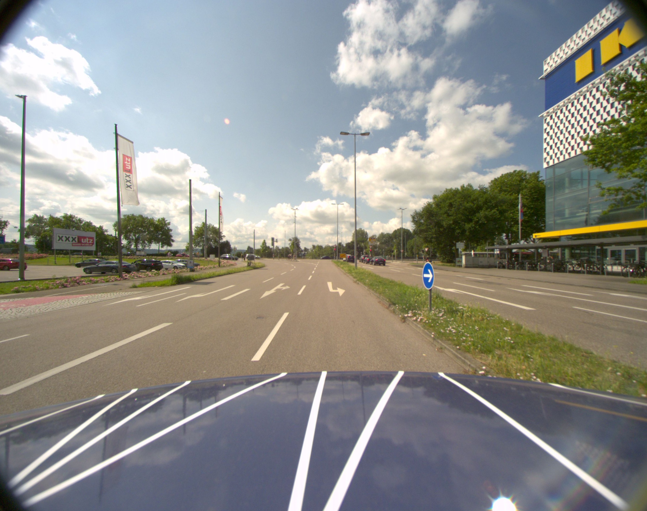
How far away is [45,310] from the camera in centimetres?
851

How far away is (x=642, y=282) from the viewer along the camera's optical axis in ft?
41.3

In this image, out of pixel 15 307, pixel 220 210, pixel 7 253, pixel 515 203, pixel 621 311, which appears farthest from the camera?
pixel 7 253

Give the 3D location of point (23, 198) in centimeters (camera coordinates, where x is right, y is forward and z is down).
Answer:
(-2167, 1633, -427)

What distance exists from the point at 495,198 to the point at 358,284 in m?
25.7

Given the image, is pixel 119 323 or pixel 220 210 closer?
pixel 119 323

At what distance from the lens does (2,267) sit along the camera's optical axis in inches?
1069

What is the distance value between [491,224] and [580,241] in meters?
10.8

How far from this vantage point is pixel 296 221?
6370 centimetres

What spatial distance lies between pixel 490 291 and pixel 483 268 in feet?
70.5

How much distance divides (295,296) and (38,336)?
7.06 m

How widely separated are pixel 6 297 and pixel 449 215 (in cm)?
4178

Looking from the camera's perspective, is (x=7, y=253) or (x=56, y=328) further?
(x=7, y=253)

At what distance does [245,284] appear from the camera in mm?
14642

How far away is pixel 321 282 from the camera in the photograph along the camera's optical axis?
14.5 m

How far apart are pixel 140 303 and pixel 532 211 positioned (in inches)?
2502

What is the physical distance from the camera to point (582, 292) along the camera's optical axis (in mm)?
11063

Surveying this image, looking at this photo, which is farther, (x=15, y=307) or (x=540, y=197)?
(x=540, y=197)

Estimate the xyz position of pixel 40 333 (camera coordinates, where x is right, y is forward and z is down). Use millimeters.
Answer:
(-7226, 5766, 1924)

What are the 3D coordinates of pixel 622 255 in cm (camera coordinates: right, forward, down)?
(3570, 2721, -29)

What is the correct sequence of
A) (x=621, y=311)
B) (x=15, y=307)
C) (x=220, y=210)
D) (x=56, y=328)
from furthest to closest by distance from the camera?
(x=220, y=210) → (x=15, y=307) → (x=621, y=311) → (x=56, y=328)

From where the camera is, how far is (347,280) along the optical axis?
14792mm

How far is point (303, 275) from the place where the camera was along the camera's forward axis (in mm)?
20132
